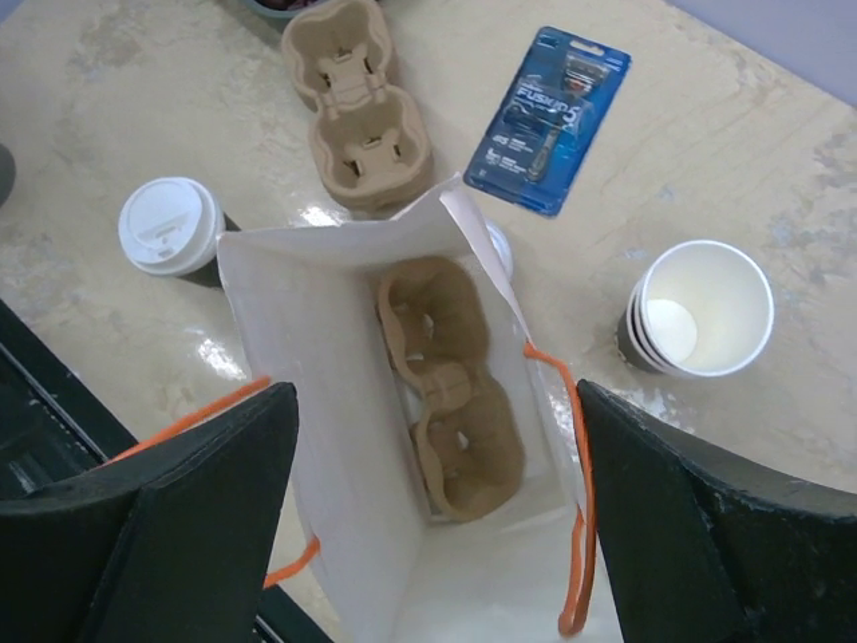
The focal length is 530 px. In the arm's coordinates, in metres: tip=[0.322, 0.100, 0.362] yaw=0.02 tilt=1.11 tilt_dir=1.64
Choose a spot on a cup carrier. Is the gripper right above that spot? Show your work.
Cup carrier: pixel (449, 403)
Going straight down, the gripper lands at: (475, 433)
Error right in the picture ≈ -0.020 m
Error up in the picture ≈ 0.022 m
Picture right, in the arm's axes = (cos(yaw), sin(yaw)) = (cos(0.02), sin(0.02)) = (1.000, 0.020)
Picture up, in the arm's axes = (-sin(yaw), cos(yaw)) = (-0.020, 1.000)
Move = error right × picture right + error up × picture up = -0.020 × (1.000, 0.020) + 0.022 × (-0.020, 1.000) = (-0.020, 0.022) m
New position = tip + move = (0.322, 0.100) + (-0.020, 0.022) = (0.302, 0.122) m
Distance to move = √((-0.020)² + 0.022²) = 0.030 m
Lined up (within 0.02 m)? 0.030 ≥ 0.02, so no
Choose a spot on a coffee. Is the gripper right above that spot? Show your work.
Coffee: pixel (168, 228)
Going straight down, the gripper lands at: (475, 433)
Error right in the picture ≈ -0.247 m
Error up in the picture ≈ 0.164 m
Picture right, in the arm's axes = (cos(yaw), sin(yaw)) = (cos(0.02), sin(0.02)) = (1.000, 0.020)
Picture up, in the arm's axes = (-sin(yaw), cos(yaw)) = (-0.020, 1.000)
Move = error right × picture right + error up × picture up = -0.247 × (1.000, 0.020) + 0.164 × (-0.020, 1.000) = (-0.250, 0.159) m
New position = tip + move = (0.322, 0.100) + (-0.250, 0.159) = (0.072, 0.259) m
Distance to move = √((-0.250)² + 0.159²) = 0.296 m
Lined up (within 0.02 m)? 0.296 ≥ 0.02, so no
